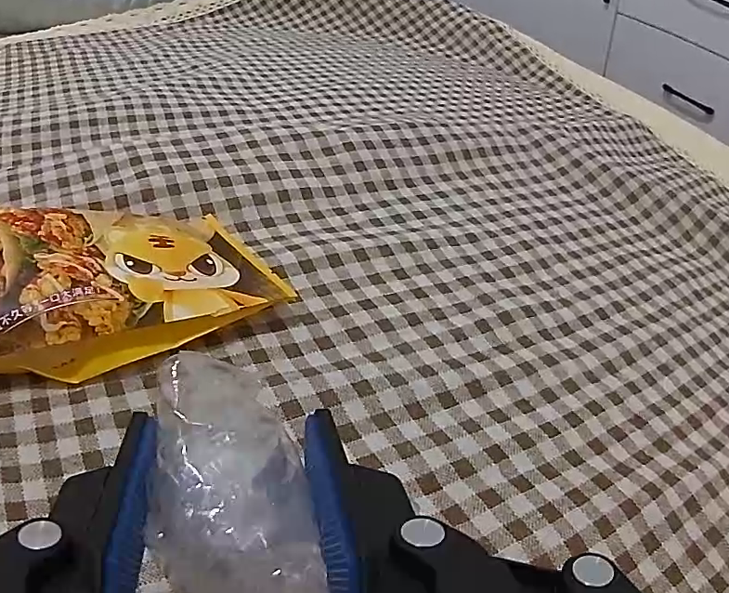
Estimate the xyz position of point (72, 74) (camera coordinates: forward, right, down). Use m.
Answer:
(0.423, -0.245, -0.195)

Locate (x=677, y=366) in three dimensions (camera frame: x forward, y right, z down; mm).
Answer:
(221, 138, 30)

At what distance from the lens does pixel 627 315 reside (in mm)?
247

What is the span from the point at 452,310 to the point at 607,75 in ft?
3.561

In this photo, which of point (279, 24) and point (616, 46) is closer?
point (279, 24)

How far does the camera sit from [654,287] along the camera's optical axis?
0.268 m

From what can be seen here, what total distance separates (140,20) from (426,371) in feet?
1.918

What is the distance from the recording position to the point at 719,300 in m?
0.271

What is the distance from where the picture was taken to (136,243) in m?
0.204

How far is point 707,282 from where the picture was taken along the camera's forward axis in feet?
0.932

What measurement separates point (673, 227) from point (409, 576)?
326mm

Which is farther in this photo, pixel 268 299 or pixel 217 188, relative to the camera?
pixel 217 188

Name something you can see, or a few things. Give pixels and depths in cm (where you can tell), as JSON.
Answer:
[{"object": "yellow food bag", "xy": [14, 287], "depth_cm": 16.2}, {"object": "crumpled clear plastic wrapper", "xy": [227, 501]}]

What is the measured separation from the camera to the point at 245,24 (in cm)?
61.3

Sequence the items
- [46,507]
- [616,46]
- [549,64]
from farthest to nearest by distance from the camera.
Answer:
[616,46]
[549,64]
[46,507]

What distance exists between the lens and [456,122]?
1.337 ft

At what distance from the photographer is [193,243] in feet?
0.726

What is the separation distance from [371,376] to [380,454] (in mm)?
32
